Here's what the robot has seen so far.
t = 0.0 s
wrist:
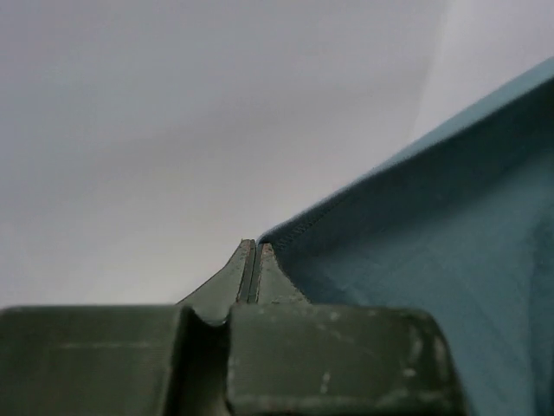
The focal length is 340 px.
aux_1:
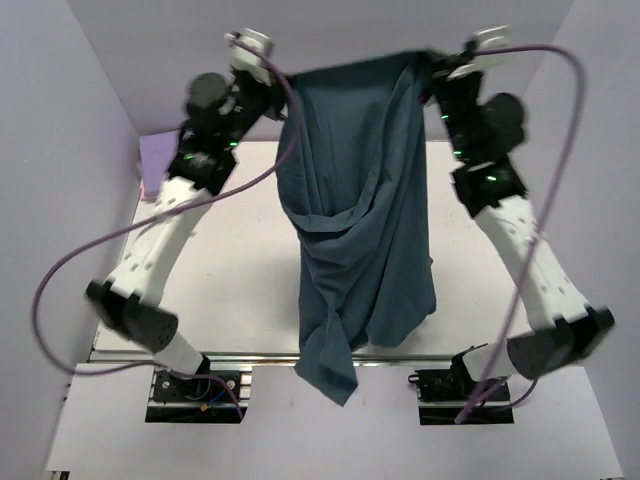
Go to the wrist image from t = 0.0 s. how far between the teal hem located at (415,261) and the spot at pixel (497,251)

2.8 in

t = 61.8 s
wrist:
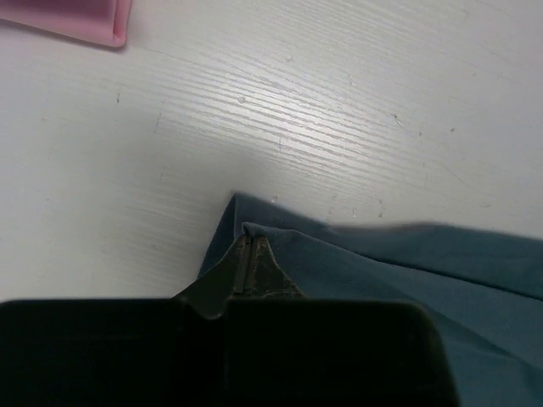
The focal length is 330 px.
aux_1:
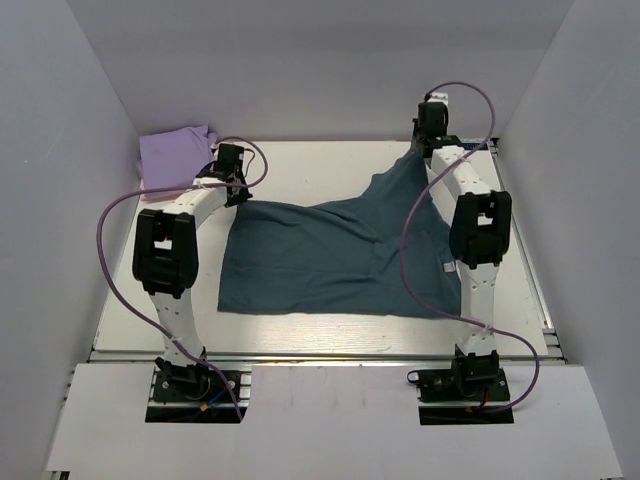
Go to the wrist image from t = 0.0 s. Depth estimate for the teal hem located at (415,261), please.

10.2 in

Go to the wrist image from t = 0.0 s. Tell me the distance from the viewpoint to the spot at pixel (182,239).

23.6 in

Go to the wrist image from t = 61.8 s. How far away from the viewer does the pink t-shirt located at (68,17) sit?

6.4 in

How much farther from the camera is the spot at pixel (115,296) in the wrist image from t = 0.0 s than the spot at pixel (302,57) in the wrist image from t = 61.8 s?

15.8 in

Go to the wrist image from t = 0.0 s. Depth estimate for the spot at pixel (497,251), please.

10.6 in

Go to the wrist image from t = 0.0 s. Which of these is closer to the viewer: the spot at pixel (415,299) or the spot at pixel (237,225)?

the spot at pixel (415,299)

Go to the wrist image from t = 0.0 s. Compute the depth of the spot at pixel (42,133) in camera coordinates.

15.2 in

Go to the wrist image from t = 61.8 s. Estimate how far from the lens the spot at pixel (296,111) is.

7.6 in

